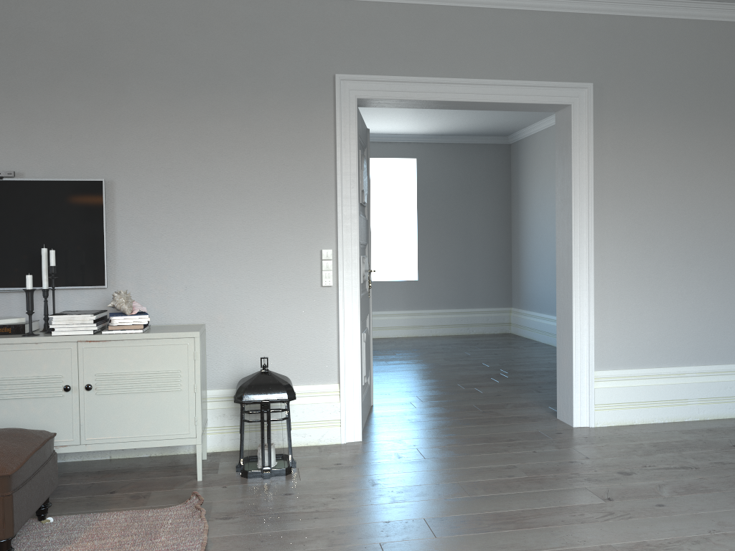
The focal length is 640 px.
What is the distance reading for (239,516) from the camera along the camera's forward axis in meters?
2.77

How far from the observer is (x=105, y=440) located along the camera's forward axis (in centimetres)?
312

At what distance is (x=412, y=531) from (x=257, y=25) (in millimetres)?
2852

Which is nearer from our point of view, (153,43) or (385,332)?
(153,43)

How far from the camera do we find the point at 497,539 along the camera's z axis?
2508 mm

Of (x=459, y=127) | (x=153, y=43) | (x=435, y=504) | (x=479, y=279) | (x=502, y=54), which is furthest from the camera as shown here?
(x=479, y=279)

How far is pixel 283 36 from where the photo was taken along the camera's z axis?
3.74 meters

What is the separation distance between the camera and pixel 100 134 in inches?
141

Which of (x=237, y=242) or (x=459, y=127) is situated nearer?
(x=237, y=242)

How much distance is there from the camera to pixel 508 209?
29.3 feet

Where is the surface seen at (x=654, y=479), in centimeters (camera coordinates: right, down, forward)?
(142, 103, 314)

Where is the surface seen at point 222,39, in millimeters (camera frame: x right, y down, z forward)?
(-840, -1343, 3678)

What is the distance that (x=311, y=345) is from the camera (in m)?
3.81

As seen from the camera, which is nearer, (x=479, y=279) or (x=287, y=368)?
(x=287, y=368)

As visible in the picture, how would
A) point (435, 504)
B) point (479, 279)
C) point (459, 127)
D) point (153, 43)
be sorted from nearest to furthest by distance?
1. point (435, 504)
2. point (153, 43)
3. point (459, 127)
4. point (479, 279)

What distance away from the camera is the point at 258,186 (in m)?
3.73

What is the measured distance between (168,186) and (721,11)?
372 centimetres

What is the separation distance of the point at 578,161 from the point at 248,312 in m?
2.28

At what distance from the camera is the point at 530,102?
4.00 metres

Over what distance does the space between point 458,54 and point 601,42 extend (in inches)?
38.1

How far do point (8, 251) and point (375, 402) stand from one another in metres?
2.68

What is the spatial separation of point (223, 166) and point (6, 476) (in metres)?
2.03

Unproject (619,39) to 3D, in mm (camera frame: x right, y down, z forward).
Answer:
(1623, -1499, 4107)
